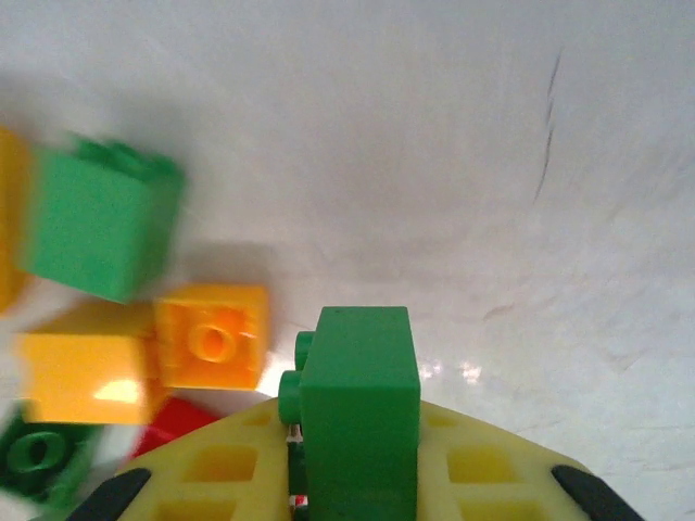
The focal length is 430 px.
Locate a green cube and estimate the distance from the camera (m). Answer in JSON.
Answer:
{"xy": [100, 233], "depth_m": 0.122}

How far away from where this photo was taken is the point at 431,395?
0.166 m

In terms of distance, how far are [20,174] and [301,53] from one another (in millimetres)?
102

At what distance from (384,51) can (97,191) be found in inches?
3.81

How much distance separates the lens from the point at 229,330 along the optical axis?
0.456 feet

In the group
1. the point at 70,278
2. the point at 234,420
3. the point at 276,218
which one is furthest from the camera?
the point at 276,218

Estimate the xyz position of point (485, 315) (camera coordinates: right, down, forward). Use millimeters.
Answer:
(53, 20, 157)

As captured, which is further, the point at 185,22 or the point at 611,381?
the point at 611,381

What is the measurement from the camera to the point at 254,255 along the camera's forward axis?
155 millimetres

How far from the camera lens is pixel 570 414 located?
0.544 ft

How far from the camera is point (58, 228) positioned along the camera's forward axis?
12.2 cm

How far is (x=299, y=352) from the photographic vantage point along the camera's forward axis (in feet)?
0.289

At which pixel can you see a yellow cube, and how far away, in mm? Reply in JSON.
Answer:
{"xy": [81, 375], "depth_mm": 134}

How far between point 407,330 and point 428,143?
0.261ft

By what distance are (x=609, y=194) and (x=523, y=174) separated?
31 millimetres

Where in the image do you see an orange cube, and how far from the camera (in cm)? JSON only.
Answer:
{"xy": [212, 337], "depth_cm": 14.3}

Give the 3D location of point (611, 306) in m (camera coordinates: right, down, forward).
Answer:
(0.098, 0.016, 0.154)

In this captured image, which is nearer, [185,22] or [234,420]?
[234,420]

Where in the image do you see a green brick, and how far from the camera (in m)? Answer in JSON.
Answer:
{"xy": [358, 404], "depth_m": 0.068}

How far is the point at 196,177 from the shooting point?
14.8cm

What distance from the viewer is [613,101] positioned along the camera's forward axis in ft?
0.450
